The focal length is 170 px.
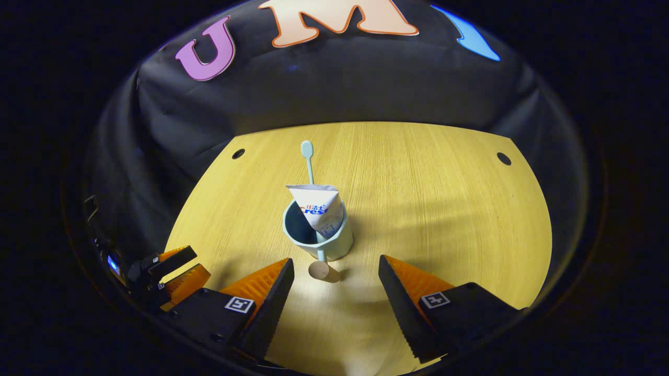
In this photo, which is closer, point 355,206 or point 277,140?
point 355,206

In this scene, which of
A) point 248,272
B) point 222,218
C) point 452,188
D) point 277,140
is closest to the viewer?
point 248,272

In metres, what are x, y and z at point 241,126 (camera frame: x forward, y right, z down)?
(0.475, -0.321, -0.258)

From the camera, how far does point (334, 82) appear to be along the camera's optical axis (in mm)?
348

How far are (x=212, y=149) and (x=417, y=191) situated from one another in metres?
0.73

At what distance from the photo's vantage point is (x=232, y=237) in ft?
0.90

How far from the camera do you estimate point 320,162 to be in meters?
0.36

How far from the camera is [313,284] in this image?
0.682 ft

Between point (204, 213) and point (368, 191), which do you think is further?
point (204, 213)

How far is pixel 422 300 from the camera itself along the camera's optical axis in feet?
0.22

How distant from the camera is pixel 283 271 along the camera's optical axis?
0.388ft

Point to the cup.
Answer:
[320,237]

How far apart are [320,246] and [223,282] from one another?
9.52 inches

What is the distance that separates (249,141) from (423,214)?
0.55 m

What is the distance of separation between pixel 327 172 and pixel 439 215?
231mm

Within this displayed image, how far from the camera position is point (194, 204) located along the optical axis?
0.36 m

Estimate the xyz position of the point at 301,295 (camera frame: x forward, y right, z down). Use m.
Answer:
(0.198, -0.048, 0.172)

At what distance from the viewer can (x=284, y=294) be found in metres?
0.10
